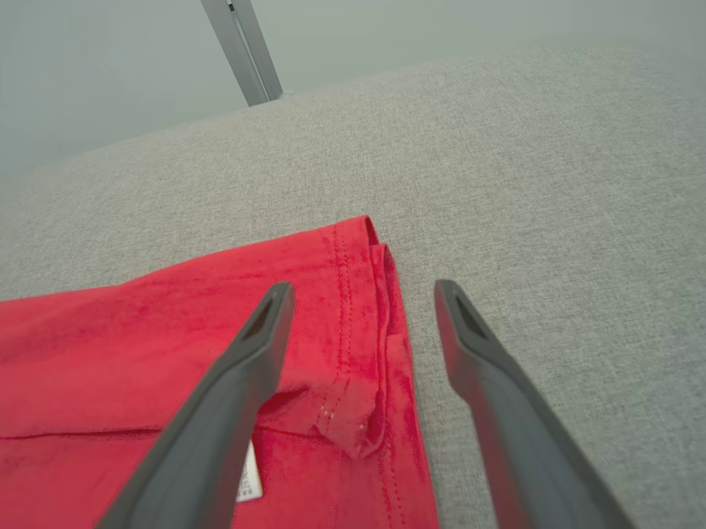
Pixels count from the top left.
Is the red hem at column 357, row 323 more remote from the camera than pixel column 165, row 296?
no

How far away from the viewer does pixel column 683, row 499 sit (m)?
0.113 m

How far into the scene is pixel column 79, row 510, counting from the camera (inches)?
5.5 in

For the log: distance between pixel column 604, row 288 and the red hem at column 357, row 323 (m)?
0.111 m

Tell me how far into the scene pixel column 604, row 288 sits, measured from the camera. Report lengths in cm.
16.0 cm

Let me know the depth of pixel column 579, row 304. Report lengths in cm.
15.7 cm

